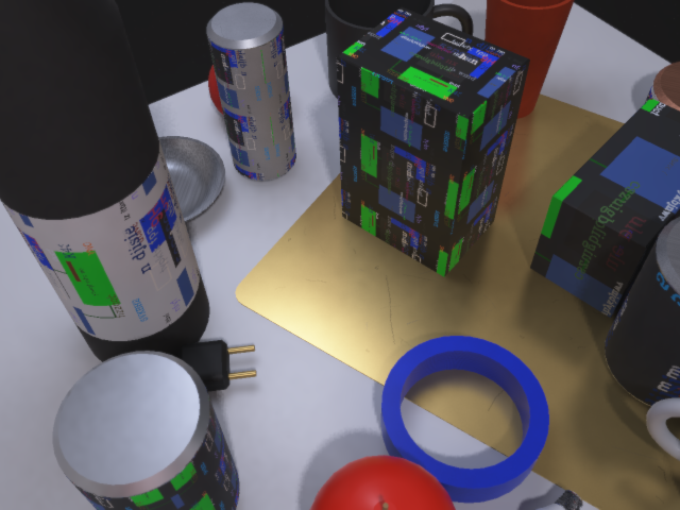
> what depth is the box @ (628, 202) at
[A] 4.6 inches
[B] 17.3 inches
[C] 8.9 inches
[B] 17.3 inches
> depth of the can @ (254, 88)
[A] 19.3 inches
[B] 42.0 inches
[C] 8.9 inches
[A] 19.3 inches
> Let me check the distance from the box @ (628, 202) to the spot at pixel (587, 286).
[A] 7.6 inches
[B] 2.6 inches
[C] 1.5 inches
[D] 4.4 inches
[B] 2.6 inches
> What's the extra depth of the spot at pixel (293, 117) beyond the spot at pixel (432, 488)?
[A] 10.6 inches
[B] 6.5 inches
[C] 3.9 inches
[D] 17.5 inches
[A] 10.6 inches
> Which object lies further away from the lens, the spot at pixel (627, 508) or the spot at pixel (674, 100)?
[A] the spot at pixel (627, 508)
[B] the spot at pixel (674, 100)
[B] the spot at pixel (674, 100)
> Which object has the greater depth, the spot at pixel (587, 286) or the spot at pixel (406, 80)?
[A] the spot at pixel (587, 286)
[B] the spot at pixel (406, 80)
[A] the spot at pixel (587, 286)
